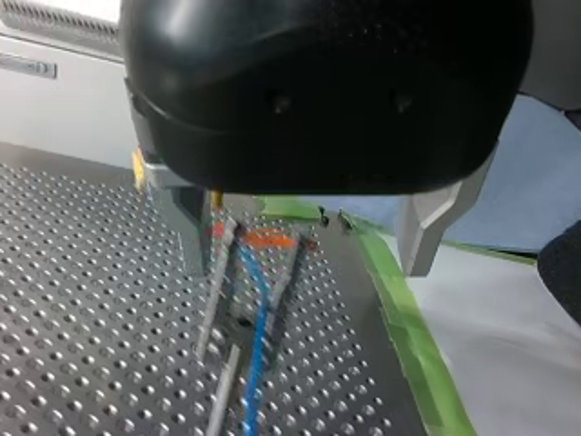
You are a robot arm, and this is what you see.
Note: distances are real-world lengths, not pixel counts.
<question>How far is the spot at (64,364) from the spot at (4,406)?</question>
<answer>46 mm.</answer>
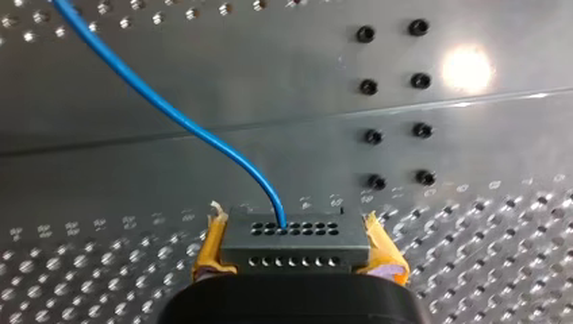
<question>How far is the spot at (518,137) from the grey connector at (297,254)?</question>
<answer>202 mm.</answer>
